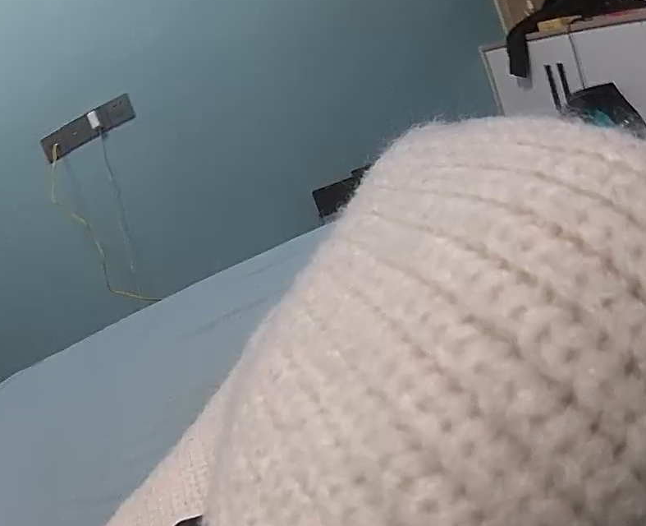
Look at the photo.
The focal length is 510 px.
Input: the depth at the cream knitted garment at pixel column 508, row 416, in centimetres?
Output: I'd estimate 5.2 centimetres.
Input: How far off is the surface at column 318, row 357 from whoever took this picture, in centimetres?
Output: About 7.4 centimetres from the camera.
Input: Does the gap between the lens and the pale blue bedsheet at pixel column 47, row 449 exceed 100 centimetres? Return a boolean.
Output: false
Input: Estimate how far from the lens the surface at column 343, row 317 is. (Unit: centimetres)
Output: Roughly 7.4 centimetres from the viewpoint.
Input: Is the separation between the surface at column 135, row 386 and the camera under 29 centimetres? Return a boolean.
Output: false
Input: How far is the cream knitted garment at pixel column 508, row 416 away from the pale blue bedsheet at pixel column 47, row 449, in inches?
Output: Looks like 18.7 inches.
